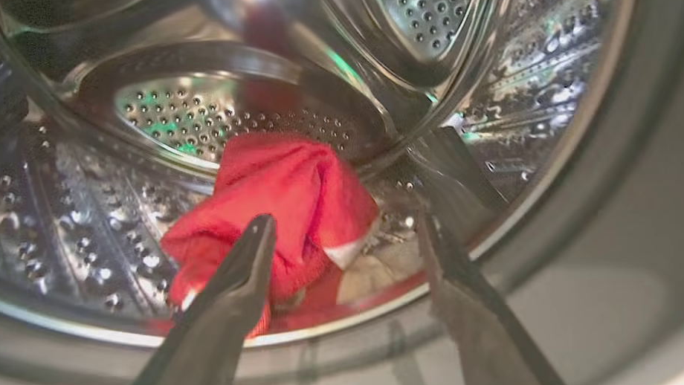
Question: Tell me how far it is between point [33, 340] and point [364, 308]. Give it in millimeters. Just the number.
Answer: 171

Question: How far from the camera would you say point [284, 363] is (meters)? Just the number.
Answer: 0.209

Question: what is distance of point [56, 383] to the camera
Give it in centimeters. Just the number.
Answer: 17.3

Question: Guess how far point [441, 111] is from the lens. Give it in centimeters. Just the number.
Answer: 36.0

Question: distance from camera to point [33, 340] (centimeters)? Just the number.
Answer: 18.4

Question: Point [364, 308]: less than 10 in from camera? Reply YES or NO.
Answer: YES

